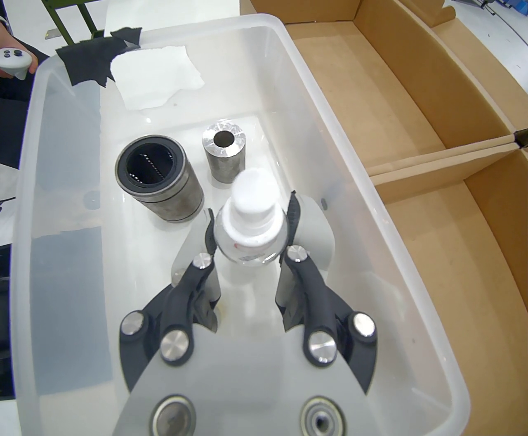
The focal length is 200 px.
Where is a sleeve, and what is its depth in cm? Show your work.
Position in the image: (225, 155)
Endpoints: (207, 157), (245, 146)
Size in the image = sqrt((245 - 207)^2 + (157 - 146)^2) = 40 px
Physical size ≈ 3.4 cm
Distance = focal length * physical size / size in the image = 200 * 3.4 / 40 = 17.0 cm
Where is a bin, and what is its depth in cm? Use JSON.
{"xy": [321, 112], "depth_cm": 12.8}
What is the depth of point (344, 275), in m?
0.150
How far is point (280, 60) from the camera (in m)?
0.160
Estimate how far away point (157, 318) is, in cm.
7.2
